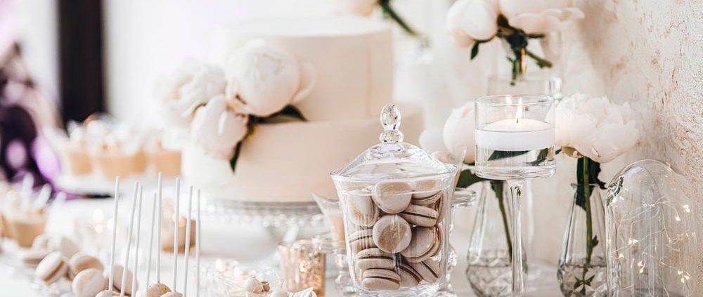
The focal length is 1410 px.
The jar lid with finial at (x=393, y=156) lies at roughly 1.50 meters from the camera.
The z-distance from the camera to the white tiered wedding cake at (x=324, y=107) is 1.84 meters.
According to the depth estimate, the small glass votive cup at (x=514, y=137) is 1.48 meters from the camera.
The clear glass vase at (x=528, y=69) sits 1.86 meters from the camera.
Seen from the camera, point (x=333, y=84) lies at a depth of 1.83 meters.
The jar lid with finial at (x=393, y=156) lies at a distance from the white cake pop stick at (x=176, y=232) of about 0.25 meters.
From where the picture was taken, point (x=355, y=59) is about 1.84 meters away.
